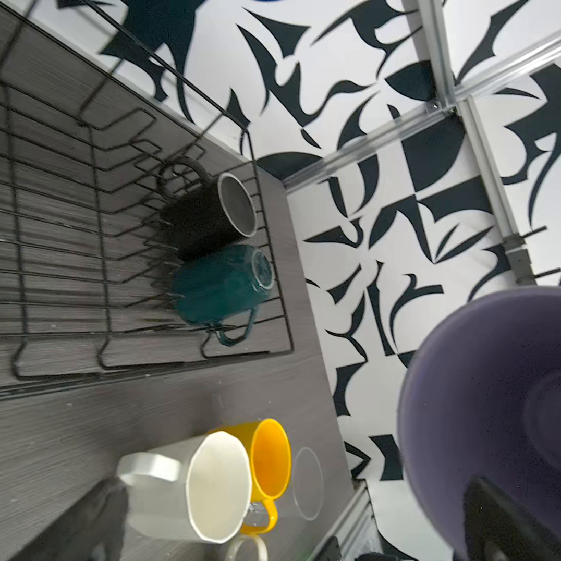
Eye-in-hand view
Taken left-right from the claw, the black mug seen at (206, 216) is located 10.0 centimetres to the left.
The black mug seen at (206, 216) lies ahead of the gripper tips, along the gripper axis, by 36.3 centimetres.
